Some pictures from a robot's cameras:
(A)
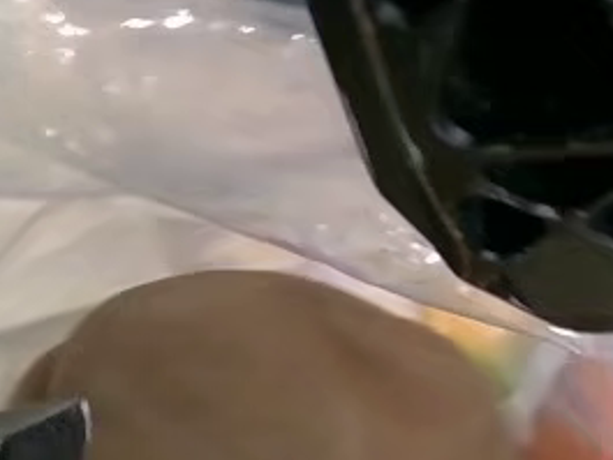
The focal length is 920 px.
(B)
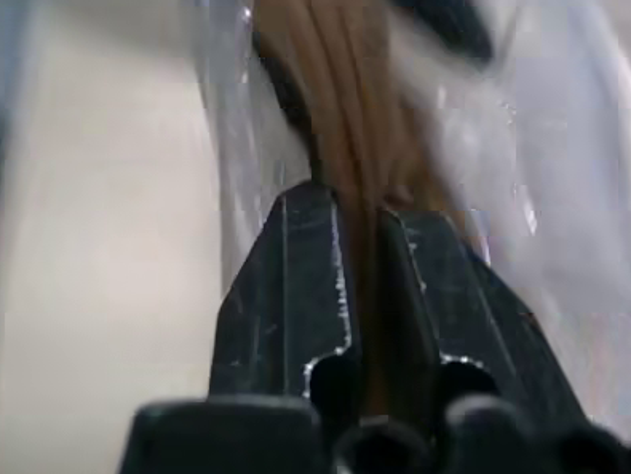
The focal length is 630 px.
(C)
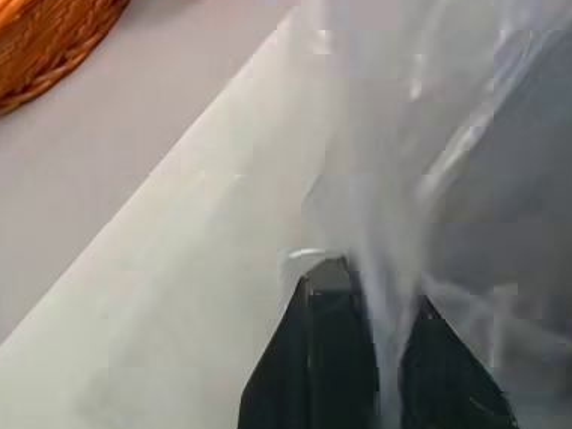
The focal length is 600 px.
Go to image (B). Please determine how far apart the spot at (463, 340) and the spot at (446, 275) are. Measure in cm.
1.0 cm.
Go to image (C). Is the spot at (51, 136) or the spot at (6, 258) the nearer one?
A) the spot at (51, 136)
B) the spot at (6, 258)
B)
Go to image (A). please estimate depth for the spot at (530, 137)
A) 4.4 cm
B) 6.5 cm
B)
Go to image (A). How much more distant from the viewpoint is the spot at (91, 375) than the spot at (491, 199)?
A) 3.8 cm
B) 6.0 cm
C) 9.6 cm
C)
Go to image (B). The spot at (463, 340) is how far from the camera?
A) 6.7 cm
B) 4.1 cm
A)
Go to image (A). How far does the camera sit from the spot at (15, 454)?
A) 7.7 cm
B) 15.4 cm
A)
